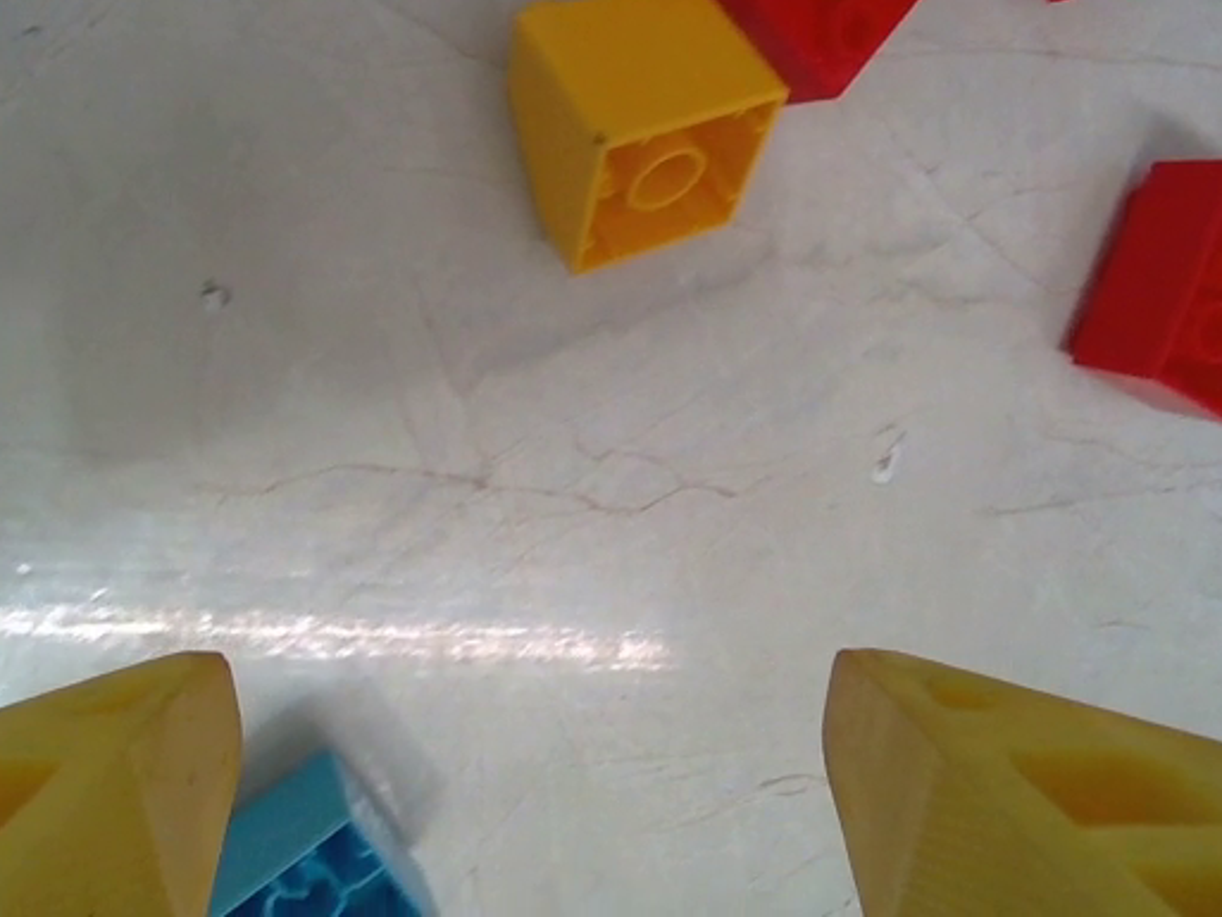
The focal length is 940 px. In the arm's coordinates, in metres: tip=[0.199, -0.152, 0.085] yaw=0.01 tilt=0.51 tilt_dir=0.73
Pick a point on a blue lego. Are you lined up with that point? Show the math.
Blue lego: at (310, 851)
Going straight down, the gripper lands at: (366, 510)
Error right in the image ≈ -0.015 m
Error up in the image ≈ -0.045 m
Image right, in the arm's axes = (cos(yaw), sin(yaw)) = (cos(0.01), sin(0.01)) = (1.000, 0.010)
Image up, in the arm's axes = (-sin(yaw), cos(yaw)) = (-0.010, 1.000)
Move = error right × image right + error up × image up = -0.015 × (1.000, 0.010) + (-0.045) × (-0.010, 1.000) = (-0.015, -0.045) m
New position = tip + move = (0.199, -0.152) + (-0.015, -0.045) = (0.184, -0.197) m
Length of the move = √((-0.015)² + (-0.045)²) = 0.047 m
Lined up (within 0.02 m)? 0.047 ≥ 0.02, so no
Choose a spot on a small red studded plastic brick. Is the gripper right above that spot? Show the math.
Small red studded plastic brick: at (1194, 284)
Going straight down, the gripper lands at: (366, 510)
Error right in the image ≈ 0.161 m
Error up in the image ≈ 0.035 m
Image right, in the arm's axes = (cos(yaw), sin(yaw)) = (cos(0.01), sin(0.01)) = (1.000, 0.010)
Image up, in the arm's axes = (-sin(yaw), cos(yaw)) = (-0.010, 1.000)
Move = error right × image right + error up × image up = 0.161 × (1.000, 0.010) + 0.035 × (-0.010, 1.000) = (0.161, 0.037) m
New position = tip + move = (0.199, -0.152) + (0.161, 0.037) = (0.360, -0.115) m
Length of the move = √(0.161² + 0.037²) = 0.165 m
Lined up (within 0.02 m)? 0.165 ≥ 0.02, so no
